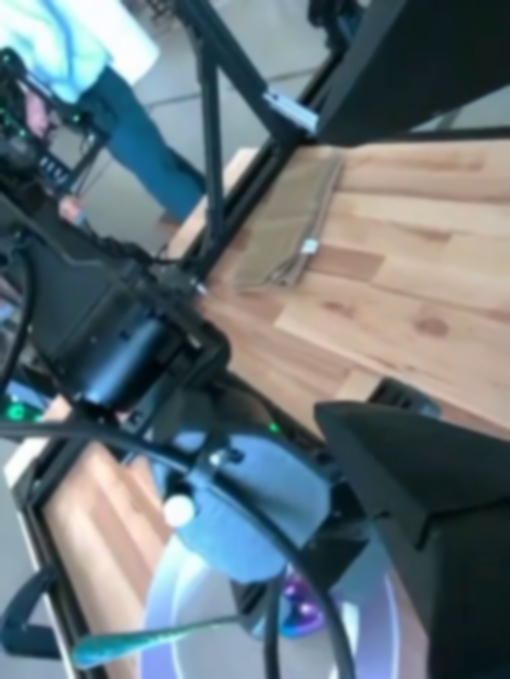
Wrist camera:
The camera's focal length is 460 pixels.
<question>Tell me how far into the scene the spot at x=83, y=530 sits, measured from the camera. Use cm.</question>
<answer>Approximately 62.1cm</answer>
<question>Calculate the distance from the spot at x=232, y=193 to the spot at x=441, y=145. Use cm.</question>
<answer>Approximately 36.4cm</answer>
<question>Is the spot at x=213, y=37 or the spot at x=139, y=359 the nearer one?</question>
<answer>The spot at x=139, y=359</answer>
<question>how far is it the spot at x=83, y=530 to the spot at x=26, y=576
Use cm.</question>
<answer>Approximately 160.4cm</answer>
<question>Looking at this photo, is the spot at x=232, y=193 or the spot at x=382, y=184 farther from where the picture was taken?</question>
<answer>The spot at x=232, y=193</answer>
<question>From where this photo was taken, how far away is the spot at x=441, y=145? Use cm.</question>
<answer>Approximately 56.8cm</answer>
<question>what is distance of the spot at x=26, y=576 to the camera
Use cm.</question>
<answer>Approximately 189.5cm</answer>
